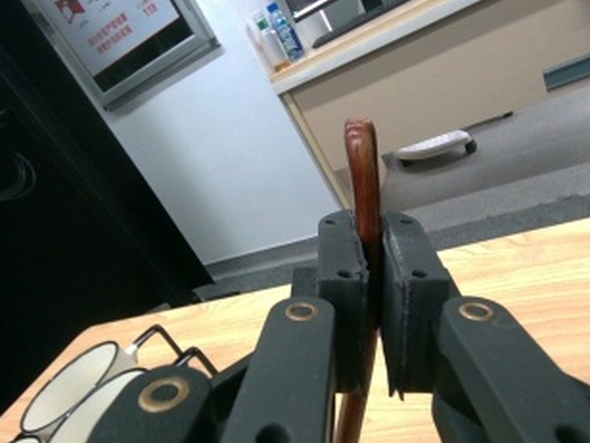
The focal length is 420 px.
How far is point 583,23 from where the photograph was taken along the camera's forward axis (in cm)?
104.1

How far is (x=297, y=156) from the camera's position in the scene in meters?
1.583

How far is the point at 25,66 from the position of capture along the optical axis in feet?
4.683

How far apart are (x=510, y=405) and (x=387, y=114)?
56.03 inches

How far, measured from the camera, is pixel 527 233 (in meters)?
0.364

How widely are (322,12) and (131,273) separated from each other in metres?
1.344

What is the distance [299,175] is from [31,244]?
3.171 ft

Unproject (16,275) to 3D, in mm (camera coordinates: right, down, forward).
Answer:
(-914, 177, 1446)

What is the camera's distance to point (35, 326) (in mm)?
1458

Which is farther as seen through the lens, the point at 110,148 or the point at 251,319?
the point at 110,148

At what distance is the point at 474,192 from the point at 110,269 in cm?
144.7

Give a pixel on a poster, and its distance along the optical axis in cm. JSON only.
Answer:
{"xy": [106, 18], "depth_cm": 152.5}

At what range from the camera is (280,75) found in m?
1.433

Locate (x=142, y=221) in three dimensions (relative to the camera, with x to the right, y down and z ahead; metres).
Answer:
(-0.584, 0.000, 1.661)

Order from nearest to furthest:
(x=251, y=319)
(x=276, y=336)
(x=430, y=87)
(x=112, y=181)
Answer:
(x=276, y=336) < (x=251, y=319) < (x=430, y=87) < (x=112, y=181)

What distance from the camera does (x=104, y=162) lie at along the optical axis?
156.0 cm

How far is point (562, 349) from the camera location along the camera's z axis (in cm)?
25.9

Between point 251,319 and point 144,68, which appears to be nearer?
point 251,319
